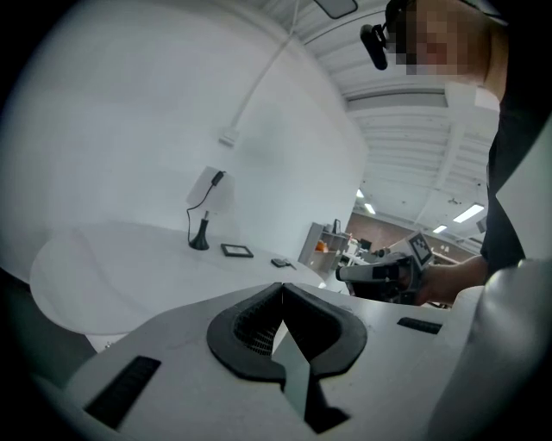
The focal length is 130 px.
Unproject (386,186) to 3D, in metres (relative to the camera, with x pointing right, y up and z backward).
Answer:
(2.628, 0.822, -2.568)

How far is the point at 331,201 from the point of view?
4.673 feet

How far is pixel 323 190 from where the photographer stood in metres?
1.263

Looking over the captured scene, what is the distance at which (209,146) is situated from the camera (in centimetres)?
59.0

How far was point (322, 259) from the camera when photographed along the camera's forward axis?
64.07 inches

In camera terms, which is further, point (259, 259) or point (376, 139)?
point (376, 139)

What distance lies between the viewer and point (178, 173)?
1.782 feet

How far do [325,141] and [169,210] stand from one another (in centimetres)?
134.3

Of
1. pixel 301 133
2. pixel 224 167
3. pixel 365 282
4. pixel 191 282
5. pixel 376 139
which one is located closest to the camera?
pixel 365 282

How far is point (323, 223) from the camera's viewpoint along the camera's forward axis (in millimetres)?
1438

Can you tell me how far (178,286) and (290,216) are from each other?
2.971 ft

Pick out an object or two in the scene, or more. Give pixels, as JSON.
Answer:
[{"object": "tabletop", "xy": [111, 258]}]

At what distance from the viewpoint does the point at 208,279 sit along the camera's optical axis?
0.397 meters

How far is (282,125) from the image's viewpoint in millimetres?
794

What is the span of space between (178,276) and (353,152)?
201.3 centimetres

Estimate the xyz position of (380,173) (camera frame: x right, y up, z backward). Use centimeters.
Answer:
(217.0, 99.3, -225.4)

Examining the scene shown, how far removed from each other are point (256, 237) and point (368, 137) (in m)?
2.165

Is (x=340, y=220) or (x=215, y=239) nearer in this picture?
(x=215, y=239)
